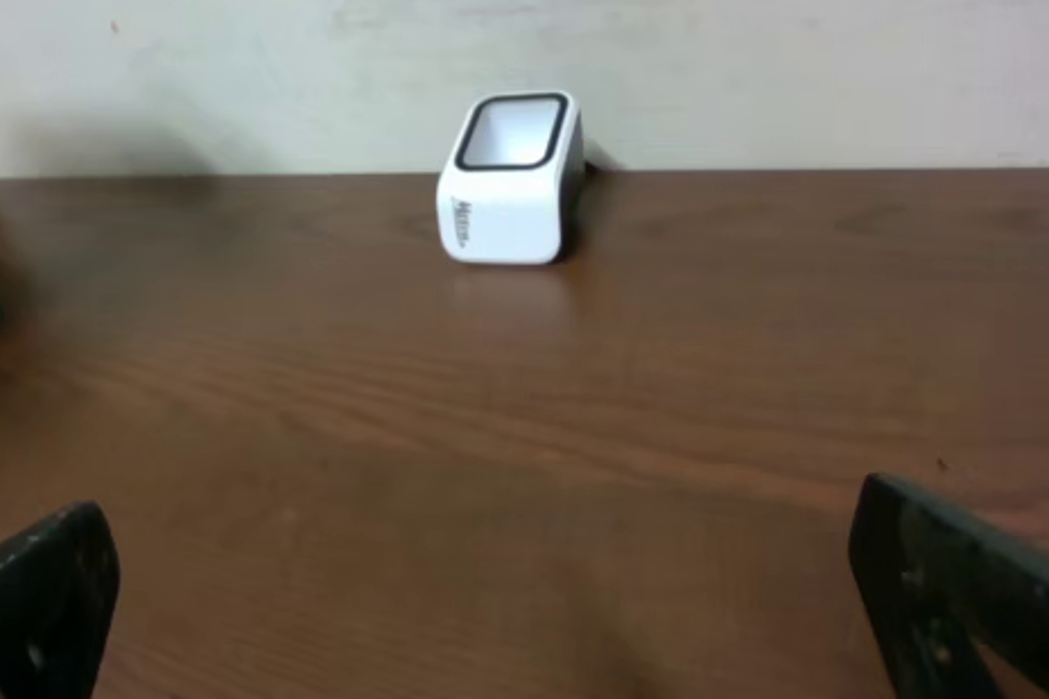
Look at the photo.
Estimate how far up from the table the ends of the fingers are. 17.1 cm.
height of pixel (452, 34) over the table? 12.3 cm.
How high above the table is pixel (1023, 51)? 8.0 cm.
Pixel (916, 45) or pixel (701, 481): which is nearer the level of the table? Pixel (701, 481).
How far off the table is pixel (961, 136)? 2.2 cm.
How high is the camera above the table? 24.8 cm.
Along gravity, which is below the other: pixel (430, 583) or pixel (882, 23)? Pixel (430, 583).
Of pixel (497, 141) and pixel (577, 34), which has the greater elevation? Pixel (577, 34).
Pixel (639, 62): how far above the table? 8.8 cm.
